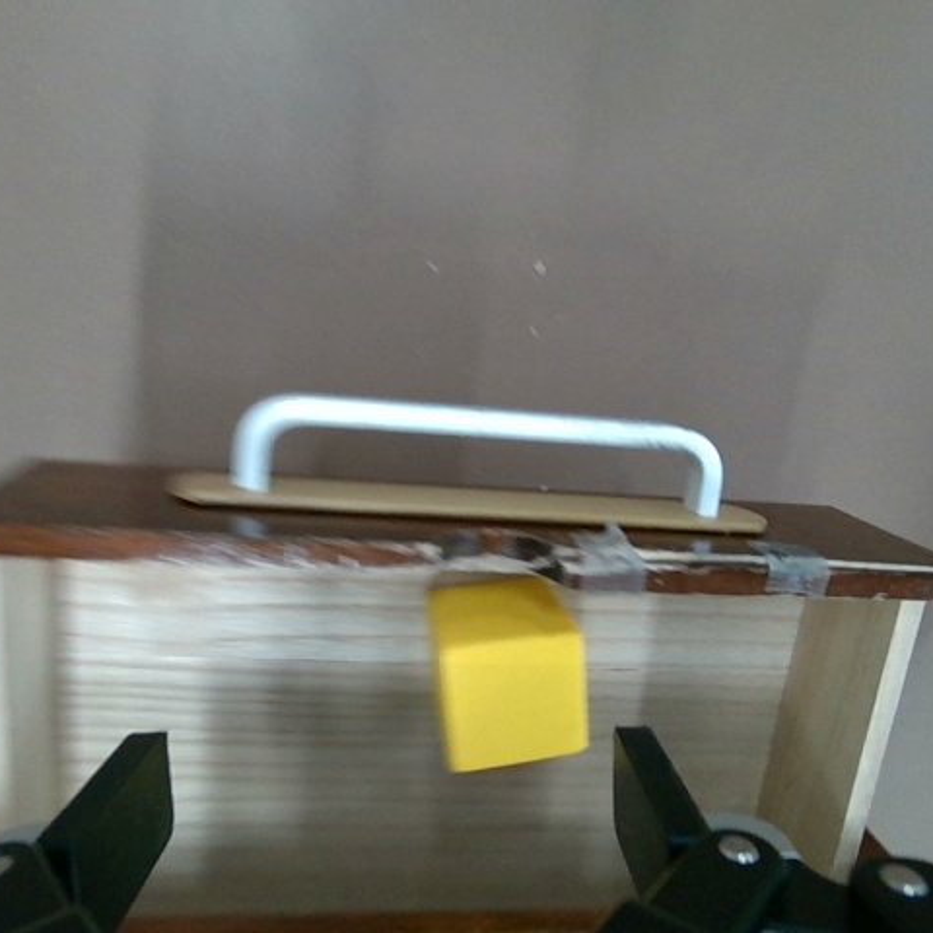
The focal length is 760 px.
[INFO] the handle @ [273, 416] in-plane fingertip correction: 4cm left, 7cm up
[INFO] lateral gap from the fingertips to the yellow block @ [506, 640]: 3cm right
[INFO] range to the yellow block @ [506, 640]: 23cm
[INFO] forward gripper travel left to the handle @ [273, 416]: 8cm
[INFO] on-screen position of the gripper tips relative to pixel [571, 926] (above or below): above
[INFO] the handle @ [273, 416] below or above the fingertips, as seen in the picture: above
